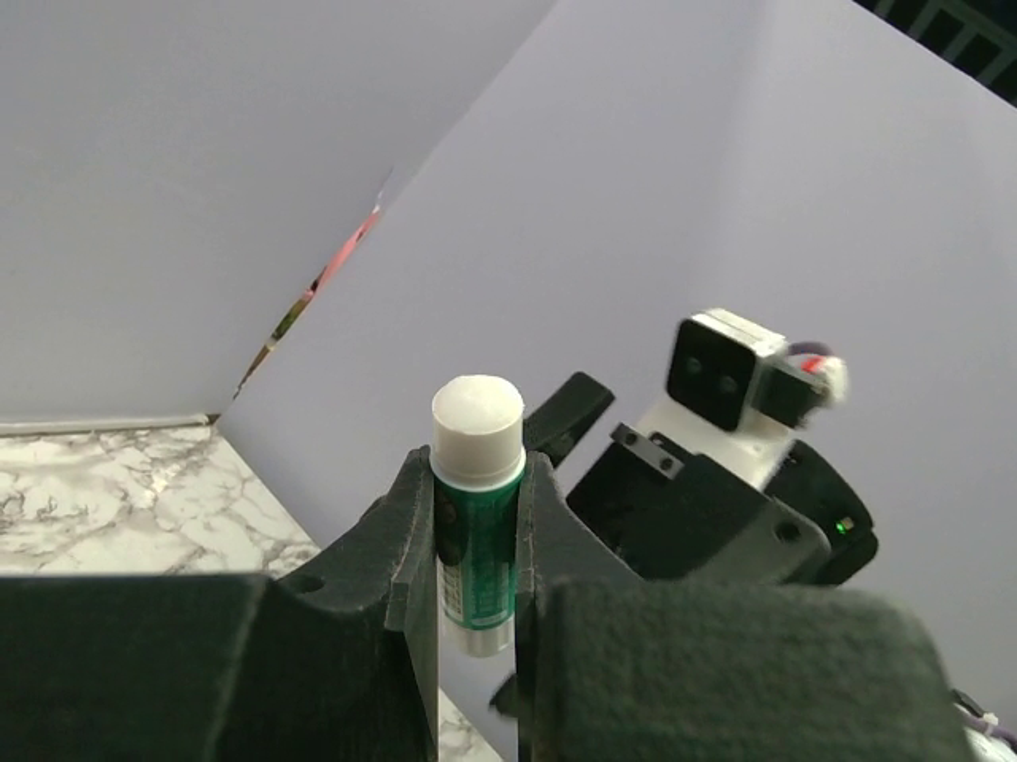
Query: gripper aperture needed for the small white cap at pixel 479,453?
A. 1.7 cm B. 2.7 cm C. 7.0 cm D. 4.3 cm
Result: A
